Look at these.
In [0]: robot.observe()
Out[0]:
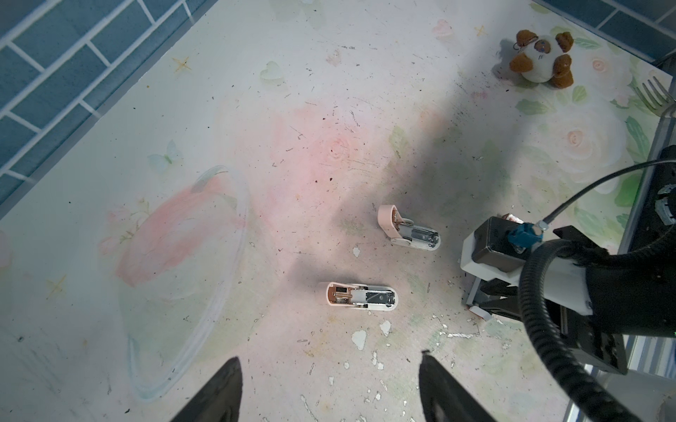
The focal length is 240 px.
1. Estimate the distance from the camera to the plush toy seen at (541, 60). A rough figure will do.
Approximately 35 cm.
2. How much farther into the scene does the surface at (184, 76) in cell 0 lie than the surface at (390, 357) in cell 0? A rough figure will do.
Approximately 7 cm.
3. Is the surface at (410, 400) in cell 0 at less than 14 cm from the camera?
No.
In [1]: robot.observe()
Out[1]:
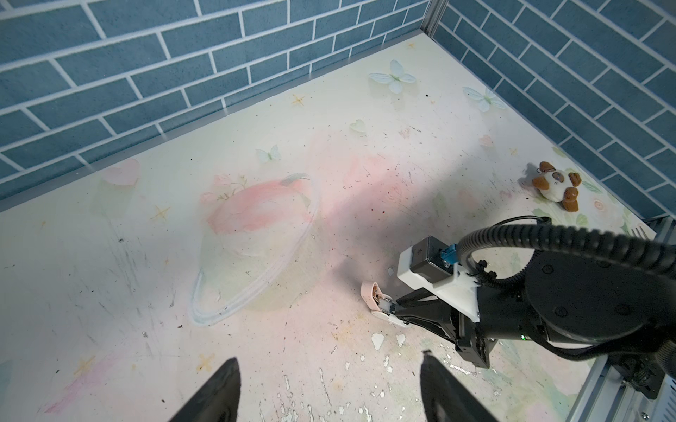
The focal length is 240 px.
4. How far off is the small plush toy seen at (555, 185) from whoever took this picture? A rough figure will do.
Approximately 47 cm.
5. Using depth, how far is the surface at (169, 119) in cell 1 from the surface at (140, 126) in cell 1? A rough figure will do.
Approximately 5 cm.
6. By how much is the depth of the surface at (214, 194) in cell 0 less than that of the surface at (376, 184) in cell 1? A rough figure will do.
12 cm.
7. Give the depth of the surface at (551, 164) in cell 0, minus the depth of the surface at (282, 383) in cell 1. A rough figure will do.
5 cm.
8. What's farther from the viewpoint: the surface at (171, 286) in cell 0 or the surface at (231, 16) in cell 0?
The surface at (231, 16) in cell 0.
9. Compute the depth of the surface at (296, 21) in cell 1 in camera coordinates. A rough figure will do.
Approximately 45 cm.
